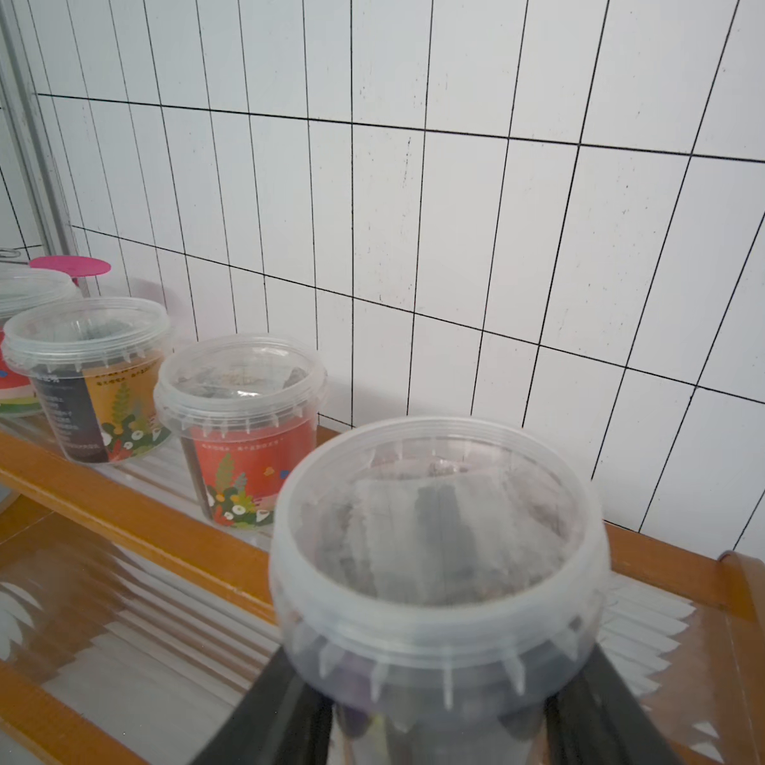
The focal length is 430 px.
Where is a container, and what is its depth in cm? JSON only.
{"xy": [88, 349], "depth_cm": 19.5}
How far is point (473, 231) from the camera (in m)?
0.40
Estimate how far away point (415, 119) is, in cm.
37.9
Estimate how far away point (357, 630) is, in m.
0.07
